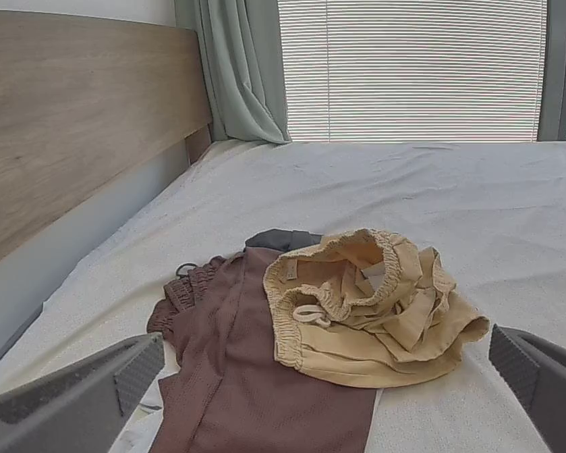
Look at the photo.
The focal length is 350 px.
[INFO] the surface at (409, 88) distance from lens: 1.37 meters
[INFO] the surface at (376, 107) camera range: 1.42 meters
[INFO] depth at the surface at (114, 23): 0.76 meters
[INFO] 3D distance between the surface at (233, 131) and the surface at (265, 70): 0.28 meters
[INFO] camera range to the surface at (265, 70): 1.29 meters
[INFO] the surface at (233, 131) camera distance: 1.38 meters
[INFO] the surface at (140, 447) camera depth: 0.31 meters
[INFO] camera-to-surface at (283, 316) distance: 0.43 meters
